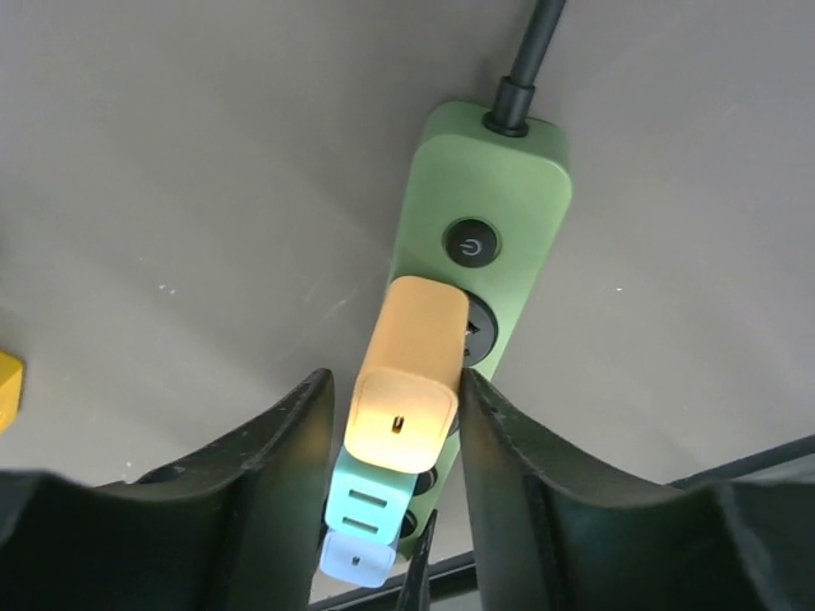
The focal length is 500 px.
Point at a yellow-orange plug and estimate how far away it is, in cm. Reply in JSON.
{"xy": [405, 388], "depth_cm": 13.1}
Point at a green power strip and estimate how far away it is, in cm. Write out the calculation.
Location: (488, 196)
Endpoints: (403, 207), (544, 260)
Size in the image = sqrt((544 - 403)^2 + (260 - 207)^2) = 151 px
Real size: about 4.5 cm
Distance = focal length * real size / size in the image = 500 * 4.5 / 151 = 14.9 cm
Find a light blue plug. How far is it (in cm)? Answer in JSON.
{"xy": [369, 497], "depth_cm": 16.2}
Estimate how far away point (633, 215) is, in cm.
16.7
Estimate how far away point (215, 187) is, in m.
0.188
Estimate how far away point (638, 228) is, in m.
0.169
